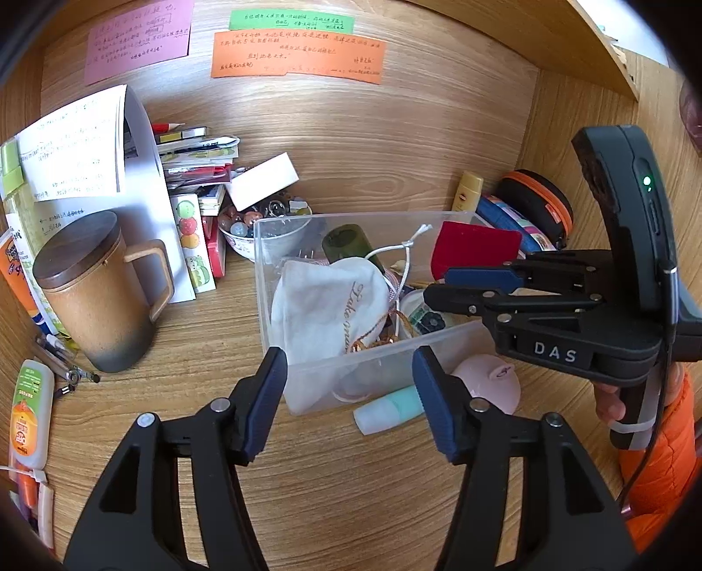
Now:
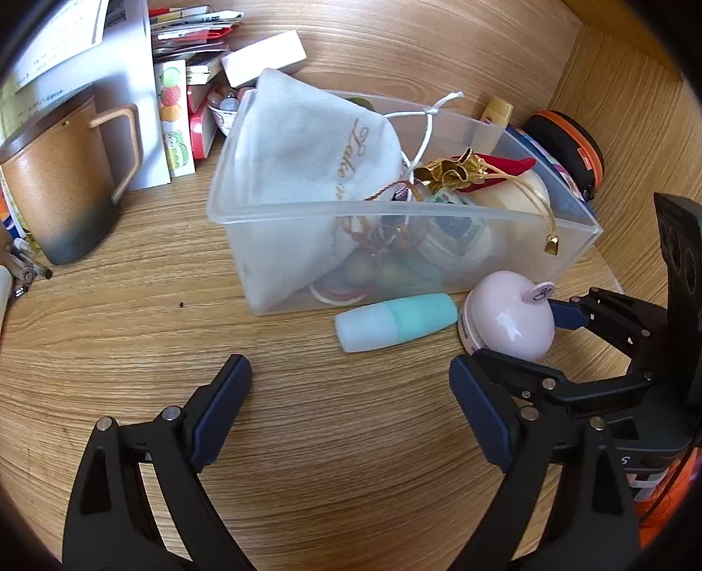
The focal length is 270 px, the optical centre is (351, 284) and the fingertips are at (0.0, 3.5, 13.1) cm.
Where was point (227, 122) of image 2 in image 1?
[239, 244]
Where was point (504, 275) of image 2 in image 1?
[476, 358]
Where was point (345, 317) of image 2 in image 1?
[361, 411]
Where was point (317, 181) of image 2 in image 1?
[330, 323]
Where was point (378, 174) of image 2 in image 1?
[373, 310]
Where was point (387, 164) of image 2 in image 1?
[378, 301]
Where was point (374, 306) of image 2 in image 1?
[380, 400]
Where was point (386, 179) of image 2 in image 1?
[379, 313]
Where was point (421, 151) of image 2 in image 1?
[403, 279]
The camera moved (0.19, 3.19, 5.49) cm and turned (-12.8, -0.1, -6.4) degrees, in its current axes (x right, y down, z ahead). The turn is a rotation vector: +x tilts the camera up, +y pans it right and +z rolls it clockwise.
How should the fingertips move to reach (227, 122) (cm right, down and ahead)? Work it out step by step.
Same point in image 1: (239, 244)
Lens distortion: too large to triangulate
Depth ≈ 18.6 cm
Right of the camera ≈ -10.8 cm
Down from the camera ≈ -14.1 cm
From the fingertips = (right, down, depth) − fingertips = (-10.8, -14.1, 18.6) − (0.0, 3.5, 13.1) = (-10.8, -17.6, 5.5) cm
Between the fingers? no
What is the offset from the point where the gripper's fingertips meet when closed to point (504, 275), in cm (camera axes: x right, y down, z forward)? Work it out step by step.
Same point in image 1: (476, 358)
Lens distortion: too large to triangulate
Depth ≈ 13.8 cm
Right of the camera ≈ 8.8 cm
Down from the camera ≈ -0.5 cm
From the fingertips = (right, down, depth) − fingertips = (8.8, -0.5, 13.8) − (0.0, 3.5, 13.1) = (8.8, -4.0, 0.7) cm
Between the fingers? no
